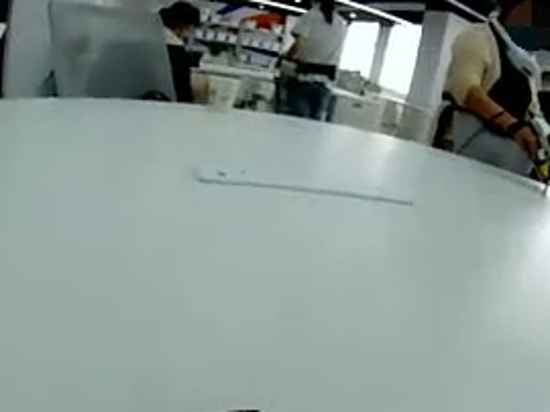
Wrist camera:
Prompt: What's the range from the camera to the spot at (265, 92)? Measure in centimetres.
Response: It's 338.6cm away.

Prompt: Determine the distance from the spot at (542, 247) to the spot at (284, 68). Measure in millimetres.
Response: Roughly 2722mm in a straight line.

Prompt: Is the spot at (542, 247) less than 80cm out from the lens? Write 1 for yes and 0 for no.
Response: 1

